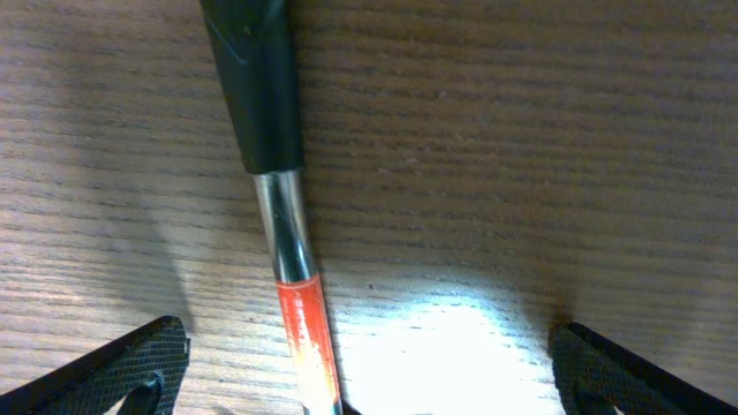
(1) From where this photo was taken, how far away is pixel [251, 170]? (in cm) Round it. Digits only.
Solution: 8
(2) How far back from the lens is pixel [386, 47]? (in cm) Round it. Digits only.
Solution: 8
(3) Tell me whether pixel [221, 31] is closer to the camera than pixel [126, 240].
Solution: yes
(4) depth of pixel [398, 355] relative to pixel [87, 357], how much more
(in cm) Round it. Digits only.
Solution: 3
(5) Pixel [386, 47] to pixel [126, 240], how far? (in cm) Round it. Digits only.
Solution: 8
